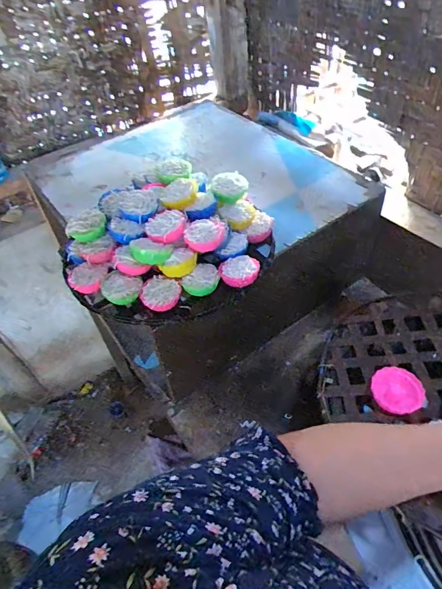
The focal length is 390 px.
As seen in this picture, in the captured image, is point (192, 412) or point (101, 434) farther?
point (101, 434)

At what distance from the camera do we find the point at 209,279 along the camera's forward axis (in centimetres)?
58.4

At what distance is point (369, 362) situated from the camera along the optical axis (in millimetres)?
553

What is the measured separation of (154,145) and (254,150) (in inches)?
9.43

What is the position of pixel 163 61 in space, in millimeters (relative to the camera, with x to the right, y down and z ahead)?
(-171, -693, 1166)

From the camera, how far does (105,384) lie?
1559 millimetres

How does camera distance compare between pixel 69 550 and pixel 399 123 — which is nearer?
pixel 69 550

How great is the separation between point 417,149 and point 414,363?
57.1cm

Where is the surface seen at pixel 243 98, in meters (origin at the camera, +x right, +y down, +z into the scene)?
(0.074, -0.650, 1.302)

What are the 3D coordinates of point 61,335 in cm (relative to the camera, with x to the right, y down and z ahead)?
(-55.8, 14.4, 137.8)

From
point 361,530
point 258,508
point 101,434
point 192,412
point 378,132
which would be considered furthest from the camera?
point 101,434

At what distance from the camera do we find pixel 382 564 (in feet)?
1.83

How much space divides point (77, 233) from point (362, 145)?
86.2 cm

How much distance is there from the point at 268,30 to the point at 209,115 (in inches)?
12.76

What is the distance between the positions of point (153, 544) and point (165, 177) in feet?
1.83

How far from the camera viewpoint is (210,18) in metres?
1.14

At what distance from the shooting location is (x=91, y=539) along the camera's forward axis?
7.84 inches

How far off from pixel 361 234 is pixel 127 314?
0.45 m

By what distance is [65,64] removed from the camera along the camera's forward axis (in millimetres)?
1036

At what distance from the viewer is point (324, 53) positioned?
100.6 cm

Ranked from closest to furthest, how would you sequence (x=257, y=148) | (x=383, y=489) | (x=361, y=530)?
(x=383, y=489), (x=361, y=530), (x=257, y=148)

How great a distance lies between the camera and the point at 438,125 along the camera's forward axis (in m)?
0.83

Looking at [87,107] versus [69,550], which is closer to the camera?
[69,550]
